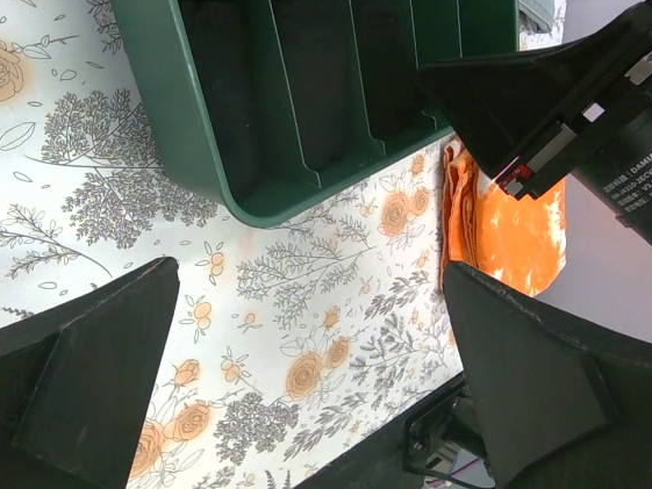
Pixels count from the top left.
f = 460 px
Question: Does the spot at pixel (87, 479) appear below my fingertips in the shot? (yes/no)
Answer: yes

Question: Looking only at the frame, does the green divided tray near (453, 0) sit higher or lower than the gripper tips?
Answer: higher

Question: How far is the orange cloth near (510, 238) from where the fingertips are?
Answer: 44.0 centimeters

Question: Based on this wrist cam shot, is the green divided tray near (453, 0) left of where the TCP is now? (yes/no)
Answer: no

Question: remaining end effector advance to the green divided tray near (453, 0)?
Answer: 26.1 centimeters

